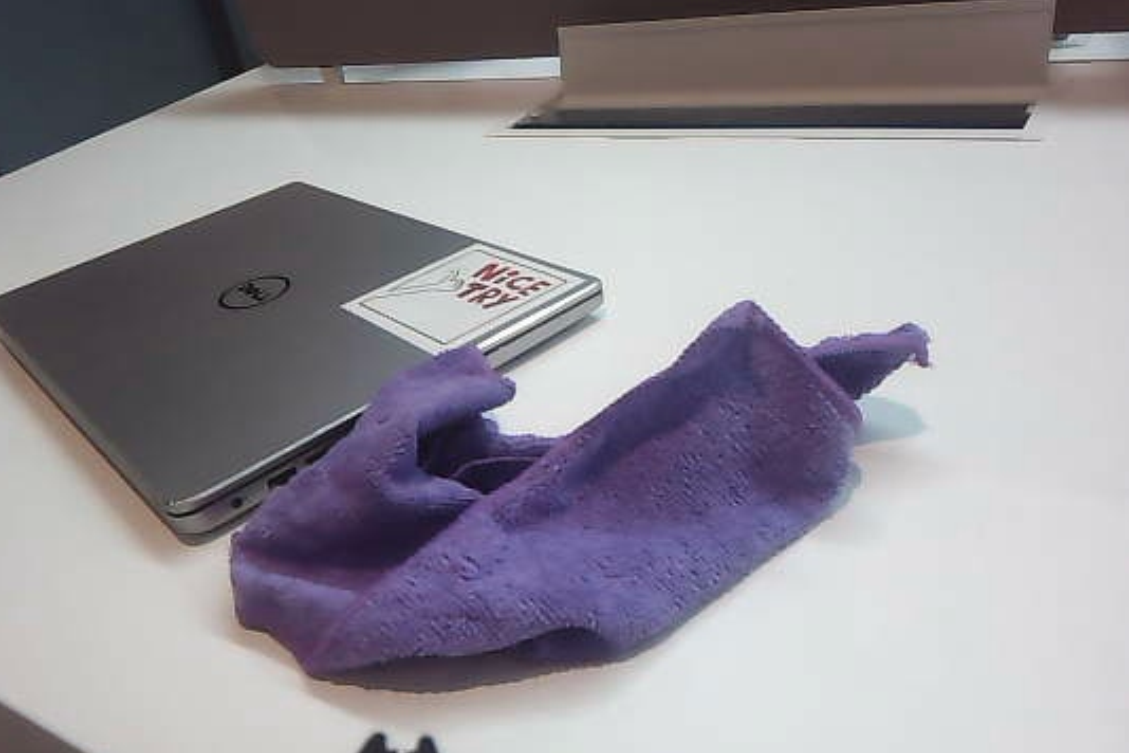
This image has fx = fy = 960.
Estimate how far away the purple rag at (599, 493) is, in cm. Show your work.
Actual size ~ 21.0 cm
Edges: (233, 553), (849, 453)
Size in pixels = sqrt((849 - 233)**2 + (553 - 453)**2) = 624 px
Distance from the camera = focal length * actual size / size in pixels = 960 * 21.0 / 624 = 32.3 cm
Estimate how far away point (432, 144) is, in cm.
78.0
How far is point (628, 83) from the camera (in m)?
0.80
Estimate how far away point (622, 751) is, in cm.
26.1
